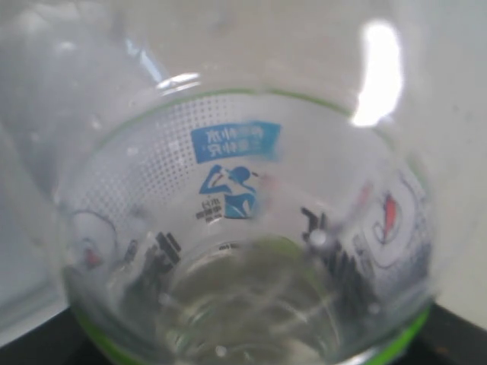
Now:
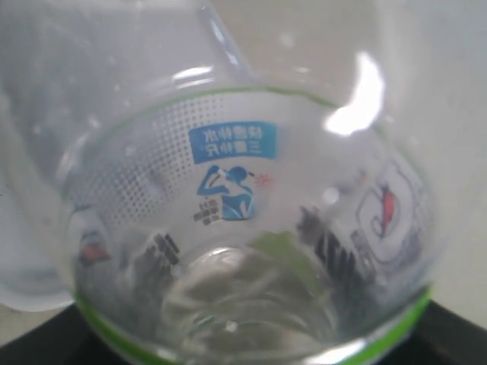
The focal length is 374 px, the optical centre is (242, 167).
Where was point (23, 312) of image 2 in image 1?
out of view
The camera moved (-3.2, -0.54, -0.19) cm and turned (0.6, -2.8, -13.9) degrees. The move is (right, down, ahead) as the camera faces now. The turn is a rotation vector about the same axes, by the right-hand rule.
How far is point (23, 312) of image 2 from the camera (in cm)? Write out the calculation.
Match in image 1: out of view, so can't triangulate
Depth ≈ 16.7 cm
